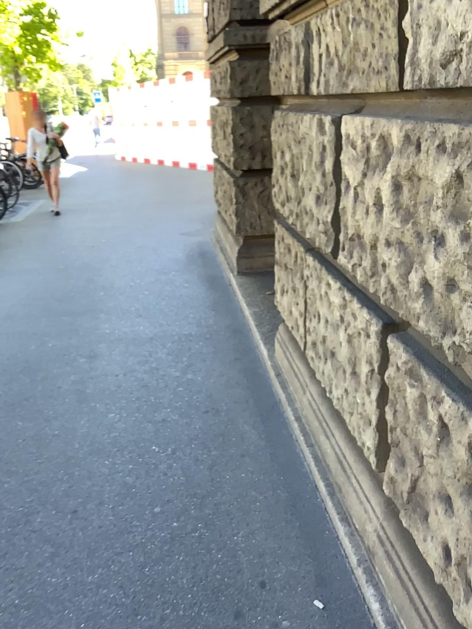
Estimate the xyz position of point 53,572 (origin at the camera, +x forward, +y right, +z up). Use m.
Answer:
(1.97, -0.57, -0.81)

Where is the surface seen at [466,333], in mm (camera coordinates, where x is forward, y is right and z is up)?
(1121, 413, -33)

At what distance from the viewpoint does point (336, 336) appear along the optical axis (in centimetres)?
203

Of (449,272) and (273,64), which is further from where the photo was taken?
(273,64)

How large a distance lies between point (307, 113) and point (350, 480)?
127 cm

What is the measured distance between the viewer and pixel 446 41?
3.69ft

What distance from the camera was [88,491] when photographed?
7.76 ft

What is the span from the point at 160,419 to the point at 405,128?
1921 millimetres

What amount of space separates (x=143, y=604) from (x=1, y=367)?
84.3 inches

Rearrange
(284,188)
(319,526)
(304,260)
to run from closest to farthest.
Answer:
(319,526)
(304,260)
(284,188)

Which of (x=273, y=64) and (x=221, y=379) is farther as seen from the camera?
(x=221, y=379)

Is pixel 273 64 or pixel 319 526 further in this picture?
pixel 273 64

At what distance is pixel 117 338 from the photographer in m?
3.89

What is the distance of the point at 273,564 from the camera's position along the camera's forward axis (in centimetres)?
194

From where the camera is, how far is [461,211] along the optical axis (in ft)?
3.65

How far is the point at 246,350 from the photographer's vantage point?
359cm

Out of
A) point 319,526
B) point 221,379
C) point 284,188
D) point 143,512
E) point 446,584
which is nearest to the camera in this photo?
point 446,584

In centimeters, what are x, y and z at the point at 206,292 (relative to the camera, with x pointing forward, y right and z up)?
(467, -22, 16)

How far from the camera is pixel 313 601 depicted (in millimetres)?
1790

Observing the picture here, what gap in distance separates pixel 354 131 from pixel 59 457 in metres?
1.78

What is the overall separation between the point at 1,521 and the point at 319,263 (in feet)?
4.78

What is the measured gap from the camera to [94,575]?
1.95m

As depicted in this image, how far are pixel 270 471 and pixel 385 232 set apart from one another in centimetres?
122
